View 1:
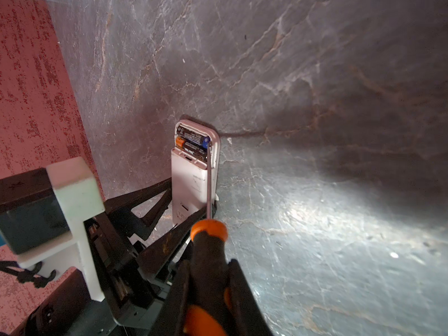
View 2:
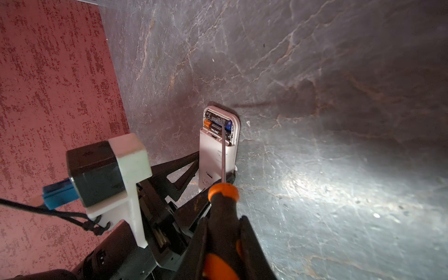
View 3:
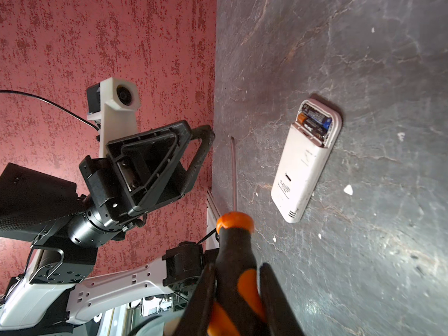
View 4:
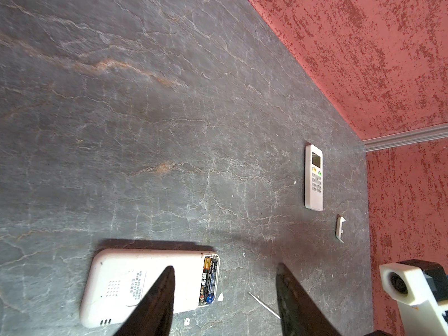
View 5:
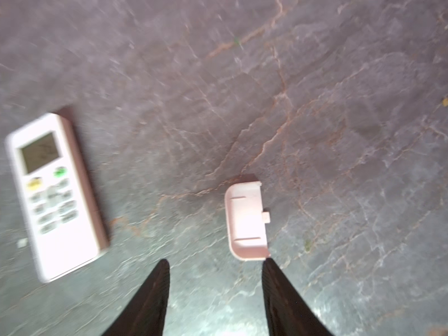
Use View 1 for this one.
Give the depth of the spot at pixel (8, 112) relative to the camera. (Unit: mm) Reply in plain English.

Around 429 millimetres.

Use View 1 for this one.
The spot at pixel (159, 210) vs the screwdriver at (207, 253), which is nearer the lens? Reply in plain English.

Closer: the screwdriver at (207, 253)

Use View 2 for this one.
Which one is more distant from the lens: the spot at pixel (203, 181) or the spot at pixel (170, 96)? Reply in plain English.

The more distant is the spot at pixel (170, 96).

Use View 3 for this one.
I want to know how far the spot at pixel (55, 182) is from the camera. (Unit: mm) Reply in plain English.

Estimated at 223 millimetres.

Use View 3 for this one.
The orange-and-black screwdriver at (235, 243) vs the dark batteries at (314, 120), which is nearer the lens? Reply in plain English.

That would be the orange-and-black screwdriver.

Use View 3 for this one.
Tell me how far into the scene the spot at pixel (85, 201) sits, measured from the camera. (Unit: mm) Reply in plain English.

The depth is 238 millimetres.

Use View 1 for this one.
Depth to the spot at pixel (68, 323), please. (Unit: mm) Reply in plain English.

I'd estimate 130 millimetres.

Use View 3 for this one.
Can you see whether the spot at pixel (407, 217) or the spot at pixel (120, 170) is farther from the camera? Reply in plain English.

I think the spot at pixel (120, 170).

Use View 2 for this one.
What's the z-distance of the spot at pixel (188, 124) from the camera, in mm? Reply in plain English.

It's roughly 253 millimetres from the lens.

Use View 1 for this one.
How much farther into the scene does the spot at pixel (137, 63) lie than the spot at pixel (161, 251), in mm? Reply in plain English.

Depth difference is 75 millimetres.

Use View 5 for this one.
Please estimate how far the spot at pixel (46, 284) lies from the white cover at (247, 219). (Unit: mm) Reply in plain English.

They're about 189 millimetres apart.

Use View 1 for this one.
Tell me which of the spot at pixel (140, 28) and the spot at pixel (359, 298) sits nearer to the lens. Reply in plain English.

The spot at pixel (359, 298) is nearer.

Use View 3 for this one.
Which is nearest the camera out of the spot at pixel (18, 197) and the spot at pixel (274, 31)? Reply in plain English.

Looks like the spot at pixel (18, 197).

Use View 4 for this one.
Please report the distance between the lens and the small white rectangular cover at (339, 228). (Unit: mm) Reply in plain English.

I'd say 469 millimetres.

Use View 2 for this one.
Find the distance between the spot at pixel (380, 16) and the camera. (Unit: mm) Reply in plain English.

That's 83 millimetres.

